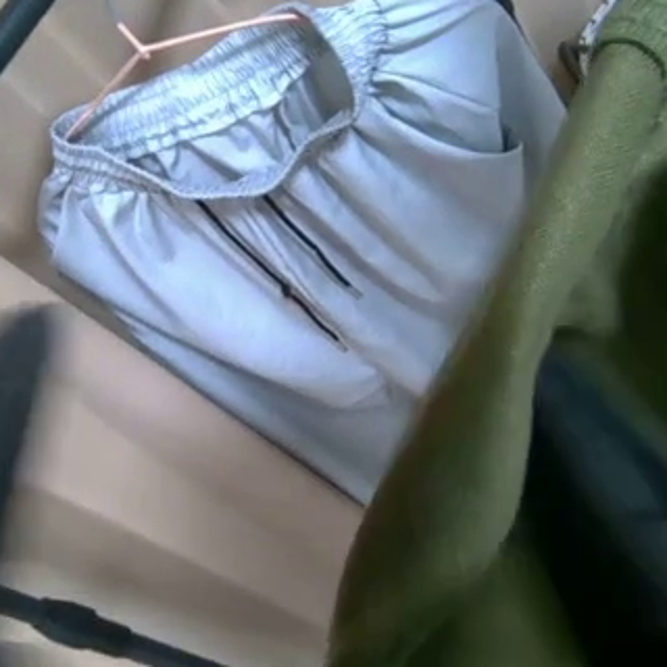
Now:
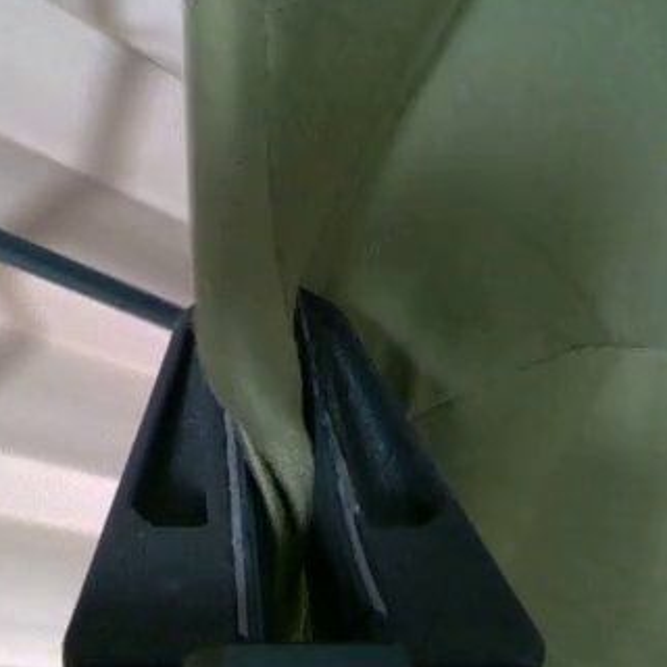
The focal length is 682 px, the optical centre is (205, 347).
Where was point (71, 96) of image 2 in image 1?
out of view
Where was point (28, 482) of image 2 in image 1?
out of view
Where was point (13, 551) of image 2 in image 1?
out of view
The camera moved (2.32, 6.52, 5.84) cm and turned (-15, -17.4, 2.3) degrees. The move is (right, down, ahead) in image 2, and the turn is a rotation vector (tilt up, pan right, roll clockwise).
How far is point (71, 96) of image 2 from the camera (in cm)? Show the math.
Same point in image 1: out of view, so can't triangulate
Estimated depth ≈ 59.4 cm
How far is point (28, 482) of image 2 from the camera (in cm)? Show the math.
Same point in image 1: out of view, so can't triangulate
Estimated depth ≈ 68.6 cm
